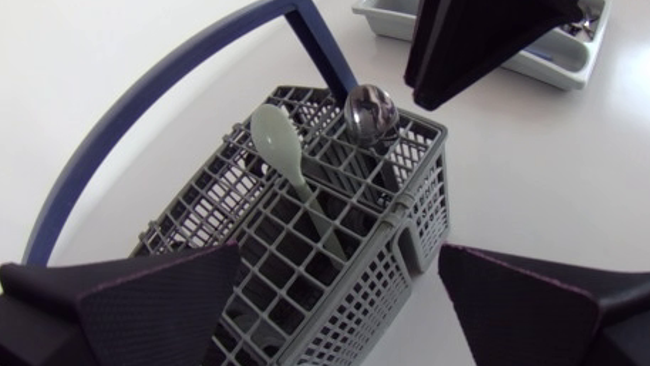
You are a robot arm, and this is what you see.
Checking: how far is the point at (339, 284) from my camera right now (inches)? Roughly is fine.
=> around 6 inches
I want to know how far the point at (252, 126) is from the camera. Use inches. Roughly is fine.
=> around 6 inches
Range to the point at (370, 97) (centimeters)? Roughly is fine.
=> around 17 centimeters
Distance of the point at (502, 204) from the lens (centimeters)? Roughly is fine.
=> around 25 centimeters
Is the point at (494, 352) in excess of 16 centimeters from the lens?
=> nope
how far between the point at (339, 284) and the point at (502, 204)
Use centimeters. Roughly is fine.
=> around 18 centimeters
